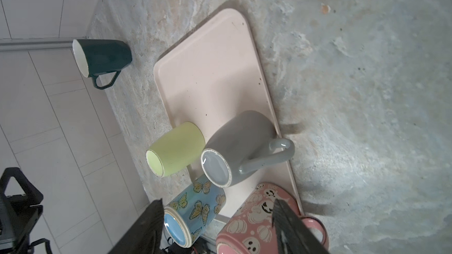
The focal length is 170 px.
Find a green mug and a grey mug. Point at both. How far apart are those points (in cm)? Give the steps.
Green mug: pixel (173, 152), depth ≈ 33.6 cm
Grey mug: pixel (239, 148), depth ≈ 22.0 cm
Difference in the image plane ≈ 11.6 cm
Depth difference = 33.6 - 22.0 = 11.6 cm
Total distance = √(difference in the image plane² + depth difference²) = √(11.6² + 11.6²) = 16.4 cm
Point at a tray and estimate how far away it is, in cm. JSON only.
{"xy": [208, 75], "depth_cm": 32.2}
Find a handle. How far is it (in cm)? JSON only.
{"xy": [253, 165], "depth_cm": 21.2}
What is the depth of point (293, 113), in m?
0.24
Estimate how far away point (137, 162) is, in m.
0.71
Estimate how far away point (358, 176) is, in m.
0.22
